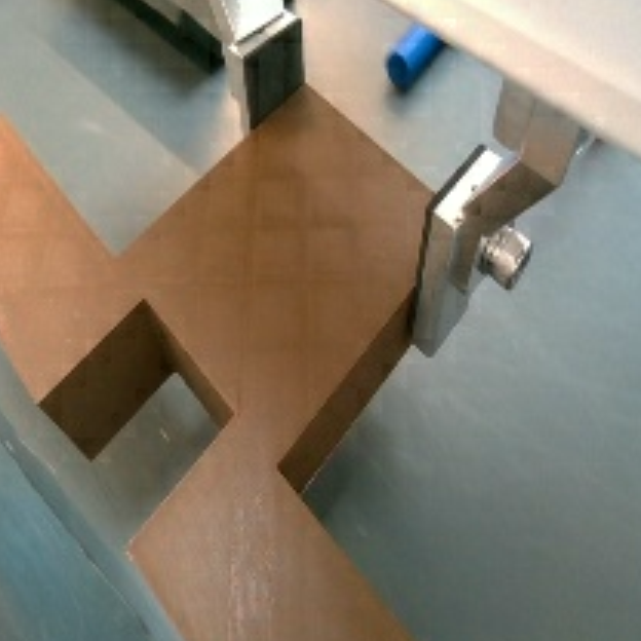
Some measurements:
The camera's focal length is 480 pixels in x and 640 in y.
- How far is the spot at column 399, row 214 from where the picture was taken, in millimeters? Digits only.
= 138
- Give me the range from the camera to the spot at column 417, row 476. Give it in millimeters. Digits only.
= 179
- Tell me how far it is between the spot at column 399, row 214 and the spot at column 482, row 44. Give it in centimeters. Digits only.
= 6.6
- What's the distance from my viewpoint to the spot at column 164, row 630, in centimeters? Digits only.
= 15.7
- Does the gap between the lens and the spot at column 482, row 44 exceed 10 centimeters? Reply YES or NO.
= NO
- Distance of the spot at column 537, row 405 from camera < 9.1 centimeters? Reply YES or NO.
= NO
